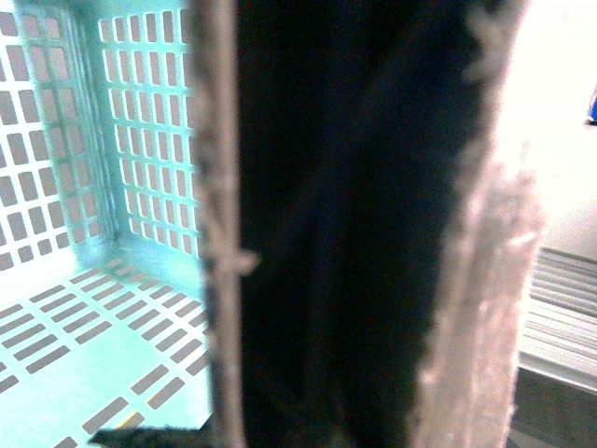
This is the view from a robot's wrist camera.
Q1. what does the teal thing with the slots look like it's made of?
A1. It looks like molded plastic.

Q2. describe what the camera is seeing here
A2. A big blurry dark shape with pale fuzzy edges blocks the middle of the view, with a teal slotted basket behind it on the left and a pale surface on the right.

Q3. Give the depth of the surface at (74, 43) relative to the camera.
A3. The surface at (74, 43) sits about 10.1 inches away.

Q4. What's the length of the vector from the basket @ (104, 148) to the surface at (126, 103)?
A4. It's about 1.8 inches.

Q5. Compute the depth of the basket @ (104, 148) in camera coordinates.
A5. That's 11.6 inches.

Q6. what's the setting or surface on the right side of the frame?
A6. a plain pale surface with ridged edges

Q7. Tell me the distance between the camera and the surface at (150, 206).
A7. Roughly 12.0 inches from the viewpoint.

